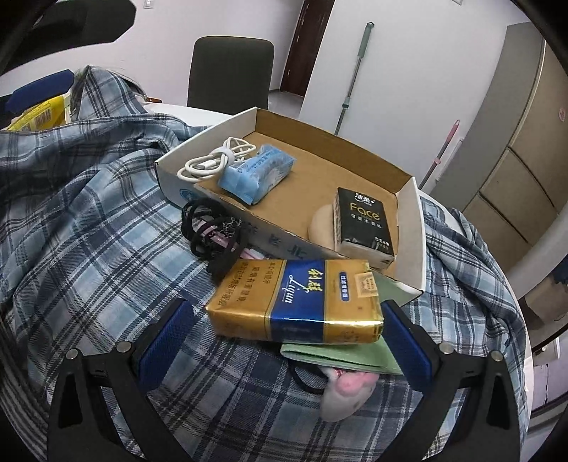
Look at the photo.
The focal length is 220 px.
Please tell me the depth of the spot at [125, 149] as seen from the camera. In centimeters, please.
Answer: 18.2 cm or so.
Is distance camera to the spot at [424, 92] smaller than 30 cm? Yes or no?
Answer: No
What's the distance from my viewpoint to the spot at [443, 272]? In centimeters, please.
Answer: Roughly 21.2 cm.
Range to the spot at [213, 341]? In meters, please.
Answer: That's 0.119 m.
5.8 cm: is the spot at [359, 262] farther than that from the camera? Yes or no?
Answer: Yes
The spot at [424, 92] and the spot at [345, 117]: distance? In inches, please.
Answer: 19.9 in
